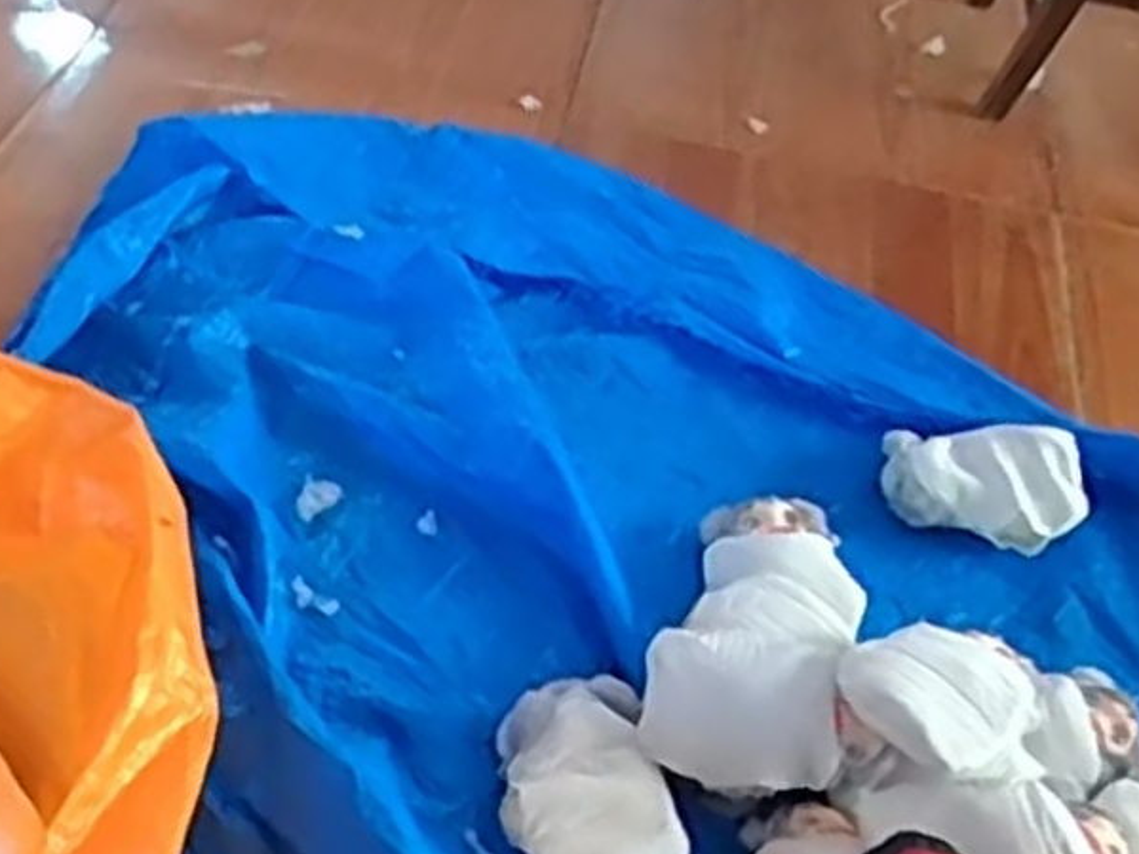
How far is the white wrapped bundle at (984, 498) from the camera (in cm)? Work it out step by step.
Edge pixels: (880, 490), (1085, 490)
Actual size ≈ 19.1 cm
Size in pixels = 1085 - 880 = 205 px
Focal length ≈ 1420 px
Depth = focal length * actual size / size in pixels = 1420 * 19.1 / 205 = 132.3 cm
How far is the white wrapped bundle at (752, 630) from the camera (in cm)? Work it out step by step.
Edge pixels: (753, 500), (752, 799)
Actual size ≈ 24.0 cm
Size in pixels = sqrt((753 - 752)^2 + (799 - 500)^2) = 299 px
Depth = focal length * actual size / size in pixels = 1420 * 24.0 / 299 = 114.0 cm
